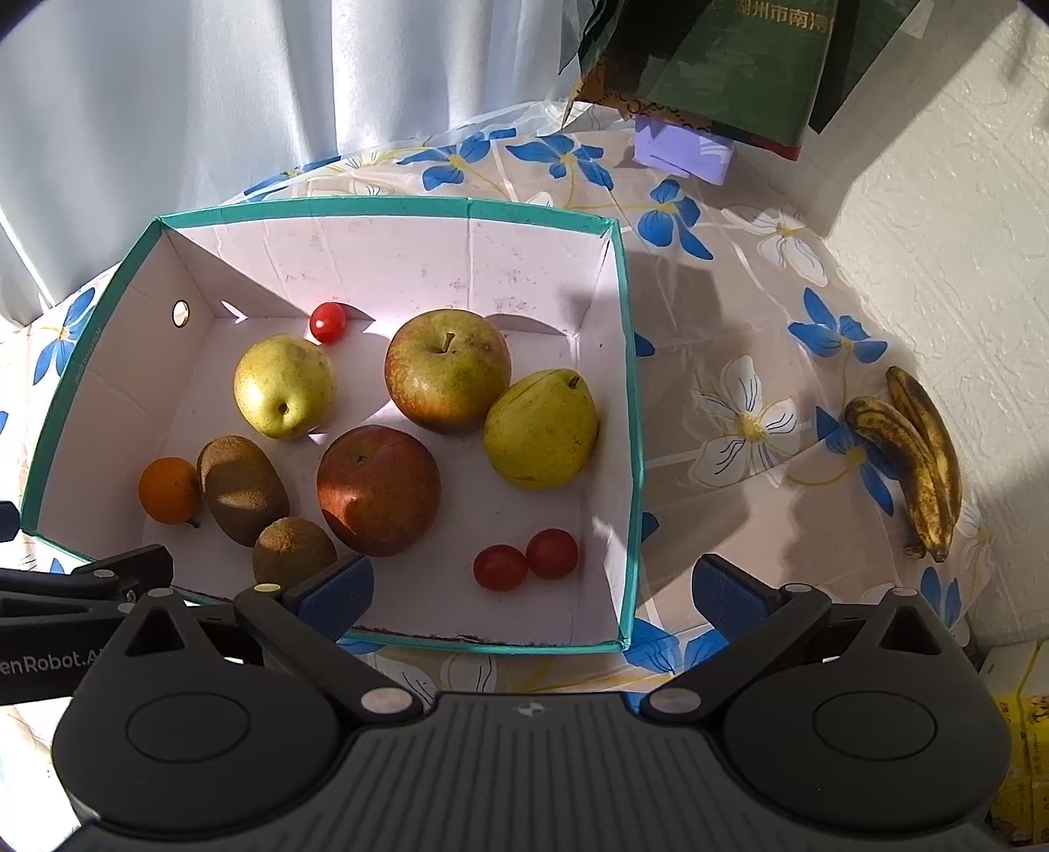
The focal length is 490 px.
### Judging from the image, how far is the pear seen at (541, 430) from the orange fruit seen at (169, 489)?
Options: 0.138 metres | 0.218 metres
0.218 metres

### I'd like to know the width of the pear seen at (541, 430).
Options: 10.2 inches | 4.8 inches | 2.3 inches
2.3 inches

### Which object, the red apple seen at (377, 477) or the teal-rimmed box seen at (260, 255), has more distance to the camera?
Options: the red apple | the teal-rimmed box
the teal-rimmed box

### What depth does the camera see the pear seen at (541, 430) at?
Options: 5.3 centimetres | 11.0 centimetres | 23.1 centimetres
23.1 centimetres

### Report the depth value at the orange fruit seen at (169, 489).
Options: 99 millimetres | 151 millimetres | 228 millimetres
228 millimetres

